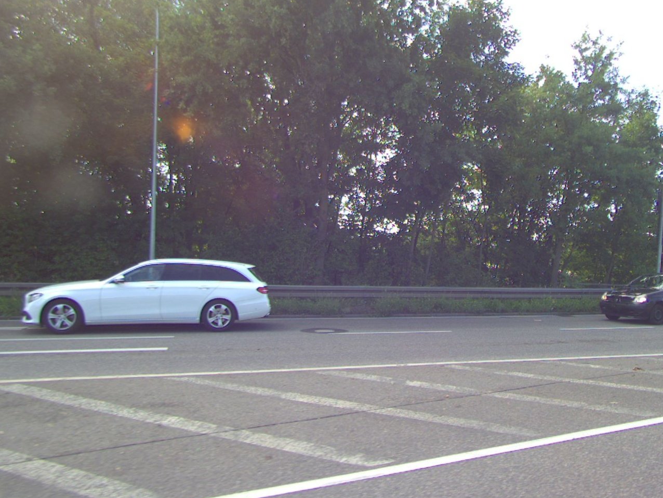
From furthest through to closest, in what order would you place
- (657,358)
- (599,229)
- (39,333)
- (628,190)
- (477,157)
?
(599,229), (628,190), (477,157), (39,333), (657,358)

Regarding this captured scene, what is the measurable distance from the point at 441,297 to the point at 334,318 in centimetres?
421

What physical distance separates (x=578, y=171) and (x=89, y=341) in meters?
18.9

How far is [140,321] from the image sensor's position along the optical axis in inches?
449

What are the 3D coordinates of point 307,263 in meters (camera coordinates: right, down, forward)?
(-0.85, 0.50, 18.42)

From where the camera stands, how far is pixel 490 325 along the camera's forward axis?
1178 cm

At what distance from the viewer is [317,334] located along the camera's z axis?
9678mm

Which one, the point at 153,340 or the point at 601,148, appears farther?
the point at 601,148

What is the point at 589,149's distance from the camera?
18.3 metres

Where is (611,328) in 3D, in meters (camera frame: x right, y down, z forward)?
(6.54, 1.77, 11.65)

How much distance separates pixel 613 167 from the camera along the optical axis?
1988 centimetres

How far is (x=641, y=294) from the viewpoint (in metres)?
13.9

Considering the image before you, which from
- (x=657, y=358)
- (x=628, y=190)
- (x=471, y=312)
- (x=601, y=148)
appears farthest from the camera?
(x=628, y=190)

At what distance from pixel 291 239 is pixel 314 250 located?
90 centimetres

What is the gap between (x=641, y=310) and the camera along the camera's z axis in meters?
13.8

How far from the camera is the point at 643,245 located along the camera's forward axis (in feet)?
93.2

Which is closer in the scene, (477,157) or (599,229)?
(477,157)

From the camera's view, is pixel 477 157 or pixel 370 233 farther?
pixel 370 233

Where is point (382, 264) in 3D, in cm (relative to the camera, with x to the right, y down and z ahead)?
(192, 58, 1927)

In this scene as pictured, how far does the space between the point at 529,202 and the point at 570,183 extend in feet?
8.58

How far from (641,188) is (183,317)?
59.8 ft

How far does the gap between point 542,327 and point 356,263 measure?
10.9m

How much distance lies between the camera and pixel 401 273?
1946 centimetres
